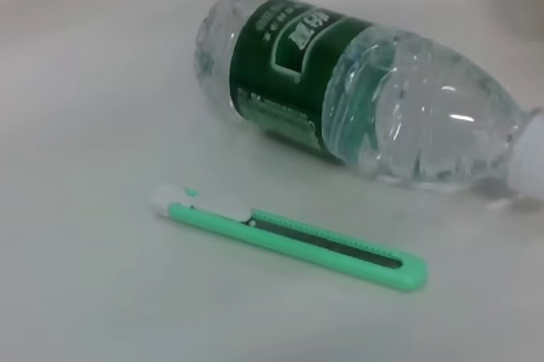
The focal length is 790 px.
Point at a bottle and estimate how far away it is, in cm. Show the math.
Pixel: (382, 99)
Edge pixels: (359, 171), (414, 34)
Span in the image = sqrt((414 - 359)**2 + (171 - 34)**2) = 148 px
Physical span ~ 6.1 cm
Depth = focal length * physical span / span in the image = 790 * 6.1 / 148 = 32.6 cm
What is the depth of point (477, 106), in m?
0.316
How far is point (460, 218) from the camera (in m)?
0.337
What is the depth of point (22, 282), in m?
0.348
